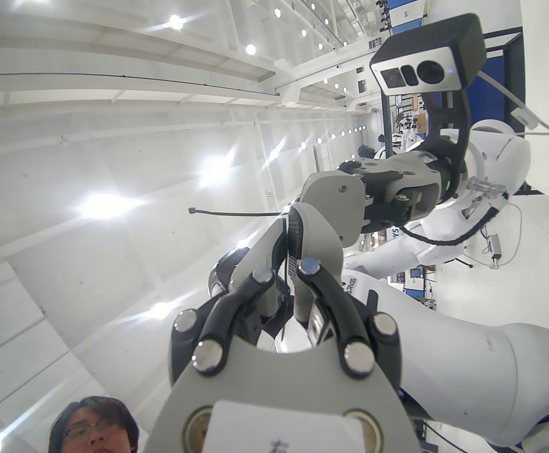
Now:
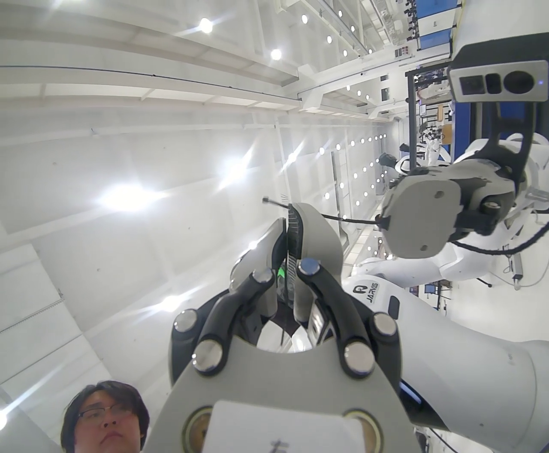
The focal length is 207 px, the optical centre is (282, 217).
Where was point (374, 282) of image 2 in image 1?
[352, 278]
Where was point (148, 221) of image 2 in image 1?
[129, 228]
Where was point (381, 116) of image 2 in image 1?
[359, 108]
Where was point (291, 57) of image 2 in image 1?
[267, 52]
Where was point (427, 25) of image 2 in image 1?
[398, 15]
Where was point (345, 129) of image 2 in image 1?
[325, 122]
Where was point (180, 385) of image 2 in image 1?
on the gripper
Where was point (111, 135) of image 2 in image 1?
[83, 141]
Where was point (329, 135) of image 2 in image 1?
[310, 129]
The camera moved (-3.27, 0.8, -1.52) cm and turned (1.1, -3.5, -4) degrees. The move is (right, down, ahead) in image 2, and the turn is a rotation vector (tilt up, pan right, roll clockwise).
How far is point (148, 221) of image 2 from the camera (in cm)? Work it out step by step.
Same point in image 1: (129, 228)
Lens distortion: too large to triangulate
Depth: about 334.9 cm
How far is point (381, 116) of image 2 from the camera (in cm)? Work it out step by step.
Same point in image 1: (359, 108)
Lens distortion: small
Corrected for the turn = (359, 108) rotated by (-1.1, 3.5, 4) degrees = (380, 116)
Shift in x = 380 - 381 = -1 px, too small to triangulate
Depth: about 714.9 cm
